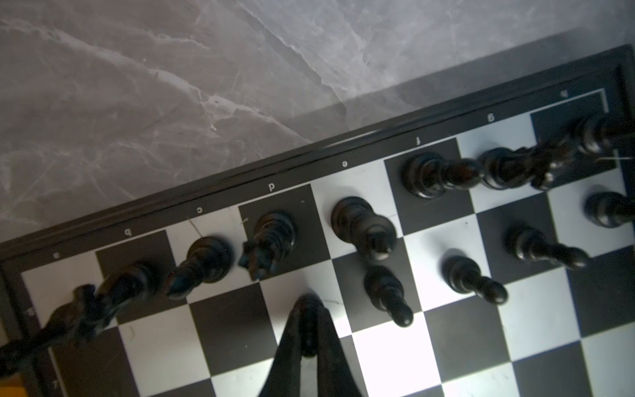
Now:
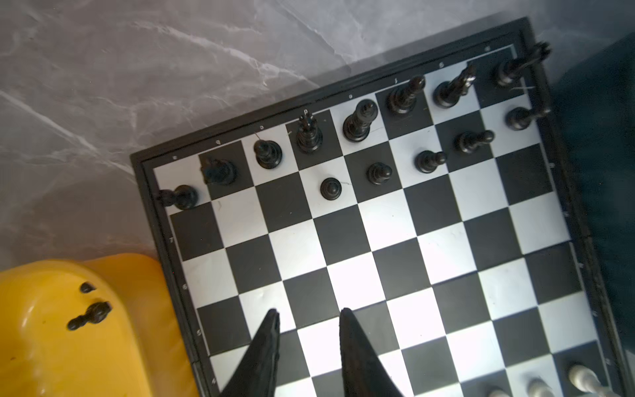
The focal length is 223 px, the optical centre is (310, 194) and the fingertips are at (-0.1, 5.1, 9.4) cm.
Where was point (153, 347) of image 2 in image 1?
out of view
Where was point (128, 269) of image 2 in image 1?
out of view
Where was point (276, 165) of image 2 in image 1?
[221, 276]
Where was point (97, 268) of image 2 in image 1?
out of view
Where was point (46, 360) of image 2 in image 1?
out of view
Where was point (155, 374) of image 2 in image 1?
out of view
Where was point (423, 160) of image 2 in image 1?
[458, 276]
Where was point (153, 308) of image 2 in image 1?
out of view
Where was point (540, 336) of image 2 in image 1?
out of view
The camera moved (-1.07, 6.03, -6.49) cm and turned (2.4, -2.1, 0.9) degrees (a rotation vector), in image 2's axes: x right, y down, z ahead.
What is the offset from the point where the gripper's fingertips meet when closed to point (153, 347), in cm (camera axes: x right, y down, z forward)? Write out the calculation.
Same point in image 1: out of view, so can't triangulate
Depth by eye ≈ 14.3 cm
Right of the camera ≈ -10.1 cm
Down from the camera ≈ 9.2 cm
From the fingertips = (right, down, depth) - fingertips = (-10.1, 9.2, 14.3) - (-0.1, 5.1, 9.4) = (-10.0, 4.1, 4.9) cm
Would the fingertips close on that exact spot? no
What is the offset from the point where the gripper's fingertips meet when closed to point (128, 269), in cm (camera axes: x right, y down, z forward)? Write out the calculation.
Same point in image 1: out of view, so can't triangulate
Depth by eye ≈ 15.5 cm
Right of the camera ≈ -12.7 cm
Down from the camera ≈ 4.9 cm
From the fingertips = (right, down, depth) - fingertips = (-12.7, 4.9, 15.5) - (-0.1, 5.1, 9.4) = (-12.6, -0.2, 6.1) cm
Would the fingertips close on that exact spot? no
